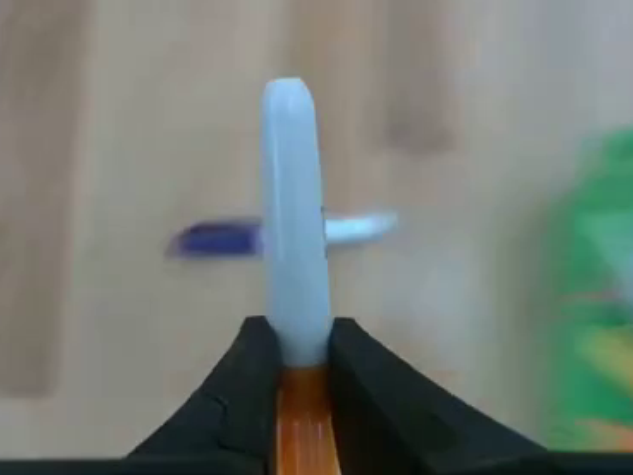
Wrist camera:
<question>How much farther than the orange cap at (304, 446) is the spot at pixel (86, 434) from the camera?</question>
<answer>12.4 cm</answer>
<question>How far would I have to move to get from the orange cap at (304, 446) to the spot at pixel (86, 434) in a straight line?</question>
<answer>16.2 cm</answer>
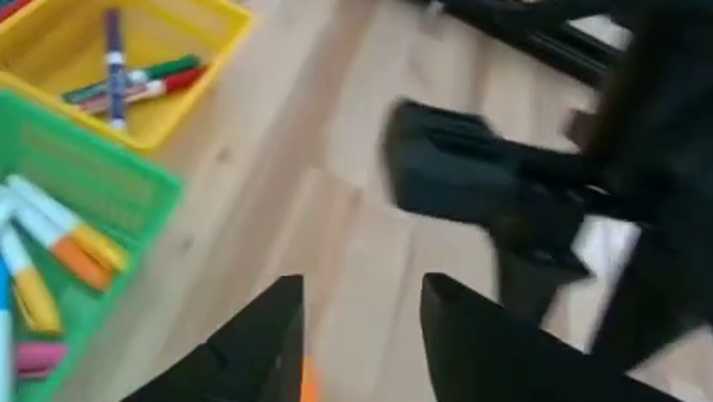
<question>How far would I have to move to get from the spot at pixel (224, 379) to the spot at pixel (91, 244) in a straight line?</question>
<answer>25.7 cm</answer>
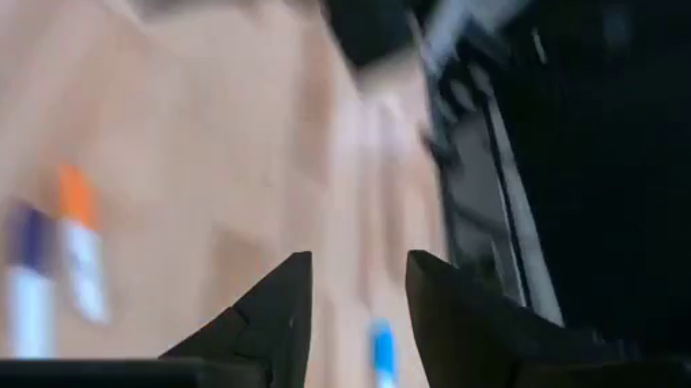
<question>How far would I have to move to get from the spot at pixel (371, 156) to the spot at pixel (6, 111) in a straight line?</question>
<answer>29.3 cm</answer>
